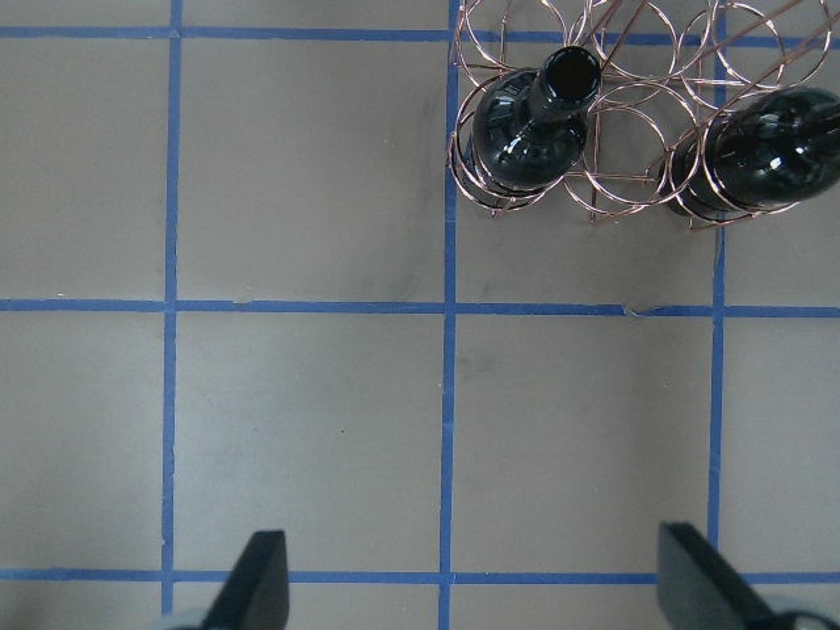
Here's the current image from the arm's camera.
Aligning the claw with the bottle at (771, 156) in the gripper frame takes 7.9in to the right and 5.3in up.
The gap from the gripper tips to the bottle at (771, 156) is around 13.0in.
